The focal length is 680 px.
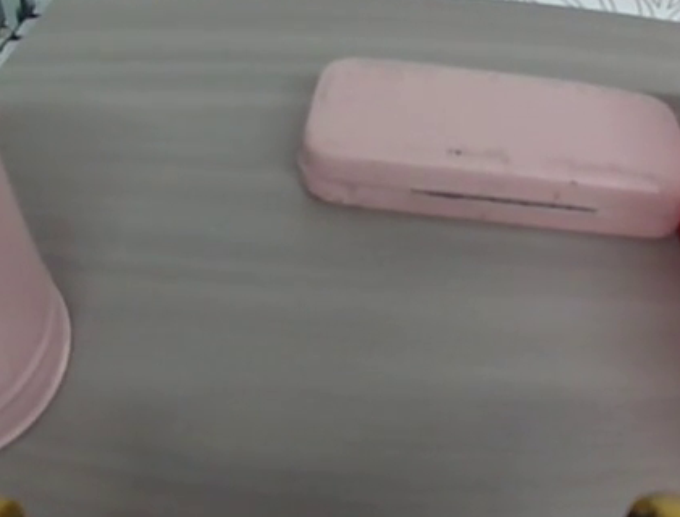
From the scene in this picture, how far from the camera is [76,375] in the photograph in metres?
0.216

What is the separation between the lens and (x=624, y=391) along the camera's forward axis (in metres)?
0.216

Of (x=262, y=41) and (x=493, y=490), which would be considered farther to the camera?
(x=262, y=41)

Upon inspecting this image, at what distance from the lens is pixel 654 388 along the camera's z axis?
21.6 centimetres

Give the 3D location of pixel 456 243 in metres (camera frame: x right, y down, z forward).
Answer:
(0.045, -0.006, 0.261)

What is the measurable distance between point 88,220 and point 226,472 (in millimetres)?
127

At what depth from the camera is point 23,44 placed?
1.191 feet

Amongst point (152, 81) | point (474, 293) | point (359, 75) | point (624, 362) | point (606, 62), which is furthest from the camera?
point (606, 62)

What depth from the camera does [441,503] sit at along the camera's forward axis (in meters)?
0.191

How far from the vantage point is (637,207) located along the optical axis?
0.250 m

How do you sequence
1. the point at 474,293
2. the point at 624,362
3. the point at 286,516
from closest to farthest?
the point at 286,516, the point at 624,362, the point at 474,293

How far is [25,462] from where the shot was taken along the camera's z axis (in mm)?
193

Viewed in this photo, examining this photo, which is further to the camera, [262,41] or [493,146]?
[262,41]

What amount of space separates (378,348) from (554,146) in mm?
105

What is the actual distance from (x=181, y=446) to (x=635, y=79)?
303 mm

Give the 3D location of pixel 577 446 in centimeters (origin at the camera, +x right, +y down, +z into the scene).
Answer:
(7.7, 6.1, 20.3)

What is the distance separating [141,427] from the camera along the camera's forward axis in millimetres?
205

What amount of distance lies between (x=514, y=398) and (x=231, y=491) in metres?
0.096

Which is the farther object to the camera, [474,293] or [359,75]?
[359,75]

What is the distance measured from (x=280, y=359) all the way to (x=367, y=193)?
0.076m

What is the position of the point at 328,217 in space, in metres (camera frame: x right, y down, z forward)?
(-0.004, -0.016, 0.269)

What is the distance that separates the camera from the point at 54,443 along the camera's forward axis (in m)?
0.199

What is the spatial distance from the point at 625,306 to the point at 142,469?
18.2 cm
